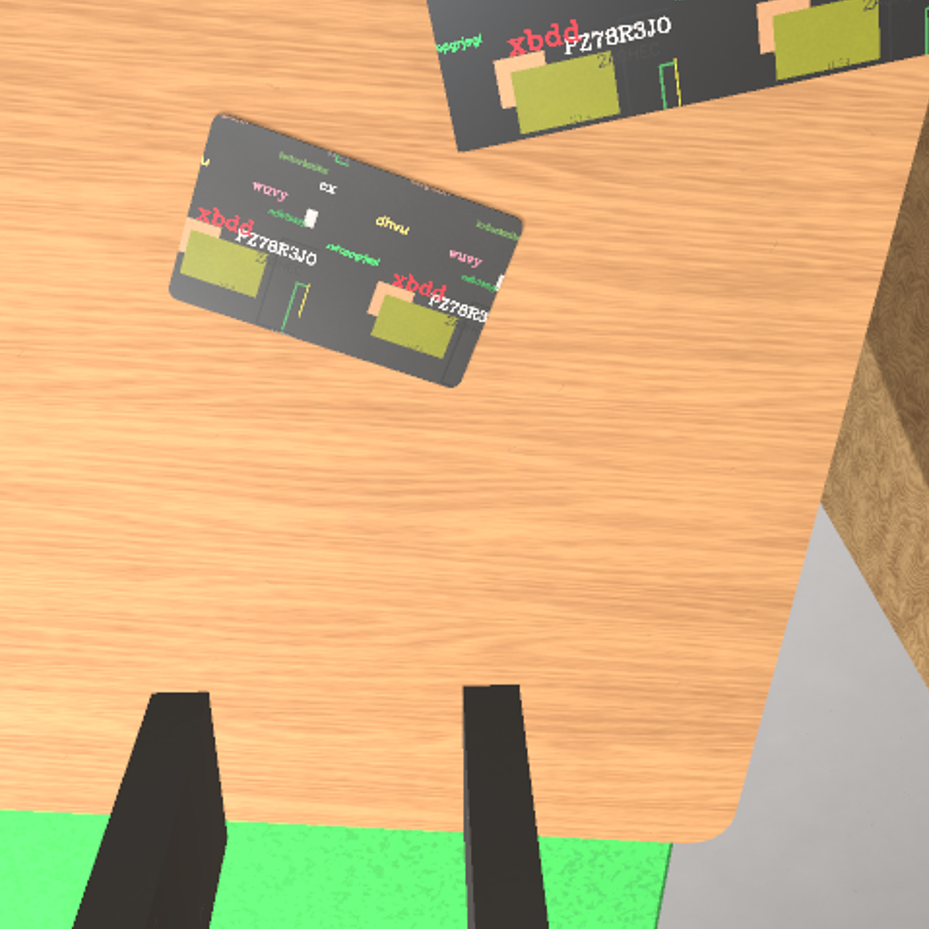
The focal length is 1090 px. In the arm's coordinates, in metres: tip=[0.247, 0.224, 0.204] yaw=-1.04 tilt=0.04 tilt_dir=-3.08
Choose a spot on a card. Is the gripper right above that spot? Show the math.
Card: pixel (340, 253)
Spot straight below the gripper: (403, 202)
Gap right in the image: about -0.018 m
Gap up in the image: about -0.014 m
Image right, in the arm's axes = (cos(yaw), sin(yaw)) = (cos(-1.04), sin(-1.04)) = (0.506, -0.862)
Image up, in the arm's axes = (-sin(yaw), cos(yaw)) = (0.862, 0.506)
Move = gap right * image right + gap up * image up = -0.018 * (0.506, -0.862) + (-0.014) * (0.862, 0.506) = (-0.021, 0.008) m
Goal = tip + move = (0.247, 0.224) + (-0.021, 0.008) = (0.226, 0.232) m
Distance to move = sqrt((-0.021)^2 + 0.008^2) = 0.022 m
Lined up (within 0.02 m)? 0.022 >= 0.02, so no
